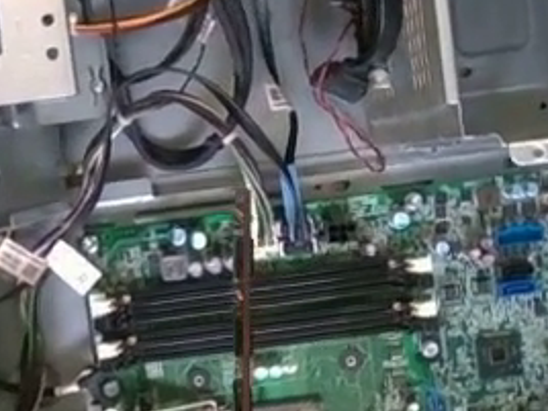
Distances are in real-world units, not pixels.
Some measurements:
[request] how far is it the point at (x=532, y=303) to the point at (x=438, y=127)
Roughly is fine.
[reply] 152 mm
[request] What's the depth of the point at (x=172, y=172) in this frame? Roughly is fine.
[reply] 397 mm
[request] how far away is the point at (x=203, y=95) from the camera in this shot
Roughly is fine.
[reply] 389 mm
[request] depth of the point at (x=532, y=303)
Roughly is fine.
[reply] 403 mm
[request] In this picture, how far from the camera is the point at (x=99, y=166)? Roughly is fine.
[reply] 340 mm
[request] What depth does the camera see the point at (x=395, y=35) at? Roughly is fine.
[reply] 314 mm
[request] Where along the depth axis is the point at (x=438, y=127), counting from the camera? Roughly is fine.
[reply] 288 mm
[request] Find the distance between the point at (x=420, y=268) and the camera. Roughly is fine.
[reply] 379 mm
